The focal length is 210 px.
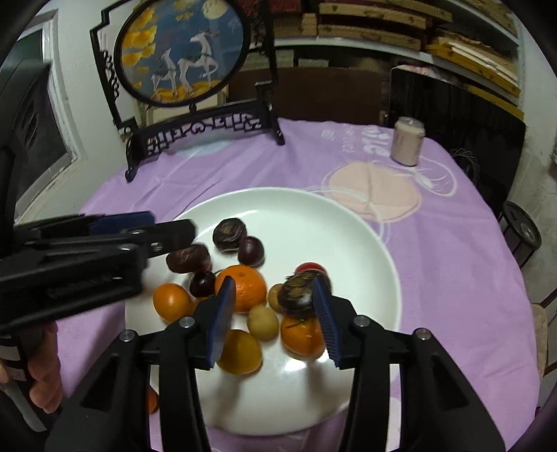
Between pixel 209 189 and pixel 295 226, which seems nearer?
pixel 295 226

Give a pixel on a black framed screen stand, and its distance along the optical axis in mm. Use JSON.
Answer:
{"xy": [195, 129], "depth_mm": 455}

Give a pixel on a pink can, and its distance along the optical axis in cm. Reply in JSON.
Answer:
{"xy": [407, 141], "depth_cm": 32.7}

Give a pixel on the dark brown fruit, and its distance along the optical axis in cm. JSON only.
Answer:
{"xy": [190, 258], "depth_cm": 17.5}

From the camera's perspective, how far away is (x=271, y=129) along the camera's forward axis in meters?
0.515

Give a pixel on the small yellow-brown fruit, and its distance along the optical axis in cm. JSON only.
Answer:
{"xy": [263, 322], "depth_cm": 15.3}

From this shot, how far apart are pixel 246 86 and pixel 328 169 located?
0.939m

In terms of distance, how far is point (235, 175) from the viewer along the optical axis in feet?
1.185

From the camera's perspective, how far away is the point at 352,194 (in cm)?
29.9

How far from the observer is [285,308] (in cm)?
14.2

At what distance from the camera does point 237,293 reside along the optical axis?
0.162 metres

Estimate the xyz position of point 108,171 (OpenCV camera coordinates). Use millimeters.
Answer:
(-1081, -363, 1041)

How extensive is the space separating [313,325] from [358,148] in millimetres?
398

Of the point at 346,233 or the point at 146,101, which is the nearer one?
the point at 346,233

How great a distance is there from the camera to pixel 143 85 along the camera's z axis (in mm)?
329

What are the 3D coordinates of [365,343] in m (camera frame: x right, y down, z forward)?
(0.031, 0.040, 0.062)

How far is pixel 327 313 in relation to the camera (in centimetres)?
8.6

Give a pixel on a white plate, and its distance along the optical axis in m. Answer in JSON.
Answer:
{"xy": [348, 223], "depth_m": 0.222}

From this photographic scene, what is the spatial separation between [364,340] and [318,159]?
0.365m

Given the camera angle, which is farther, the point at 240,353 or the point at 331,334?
the point at 240,353

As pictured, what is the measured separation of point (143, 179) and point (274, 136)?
1.067ft
